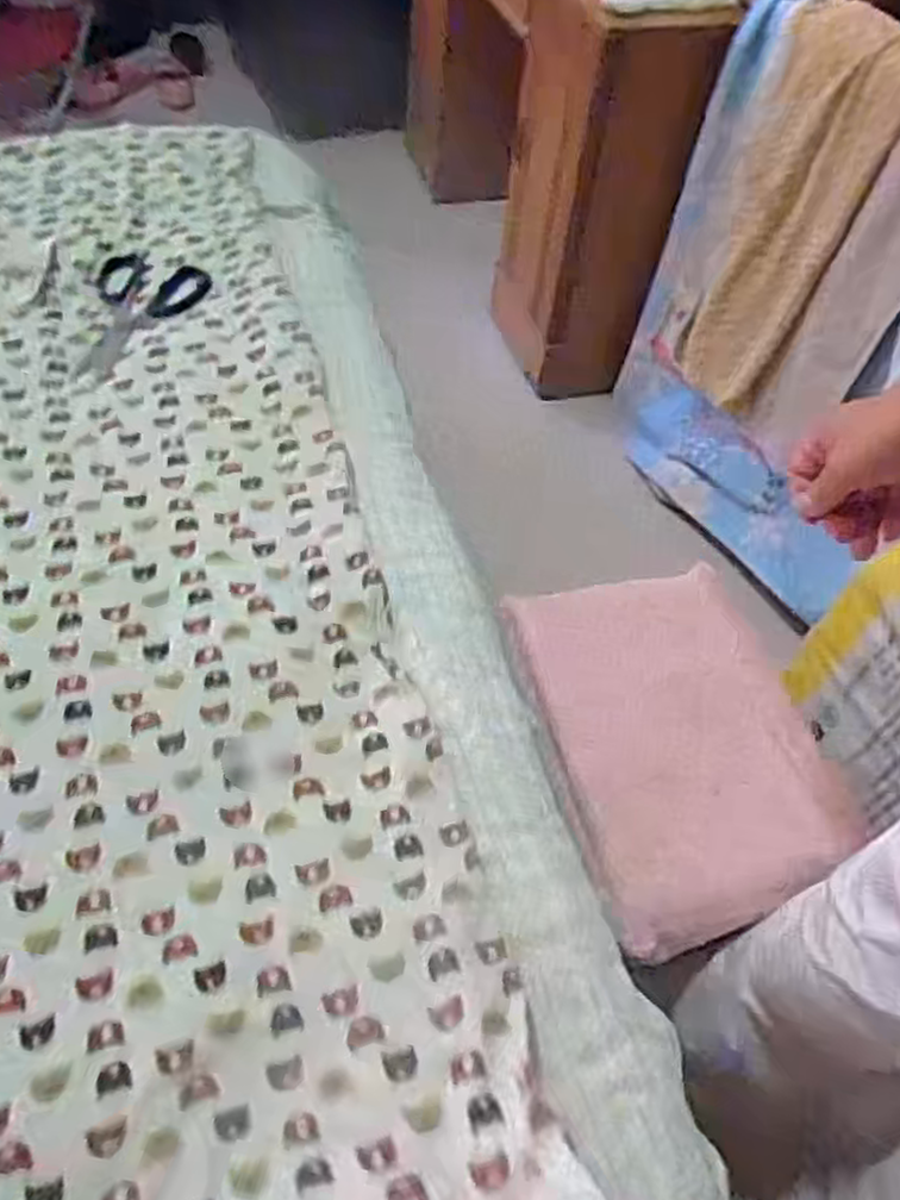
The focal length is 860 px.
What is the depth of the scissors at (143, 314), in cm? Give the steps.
Edge pixels: (75, 379), (206, 271)
True size across the view ≈ 15.6 cm
Apparent size = sqrt((206 - 75)^2 + (379 - 271)^2) = 170 px
Depth = focal length * true size / apparent size = 860 * 15.6 / 170 = 78.9 cm
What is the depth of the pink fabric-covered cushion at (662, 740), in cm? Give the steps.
Edge pixels: (610, 582), (748, 927)
True size across the view ≈ 33.3 cm
Apparent size = sqrt((748 - 610)^2 + (927 - 582)^2) = 372 px
Depth = focal length * true size / apparent size = 860 * 33.3 / 372 = 77.0 cm
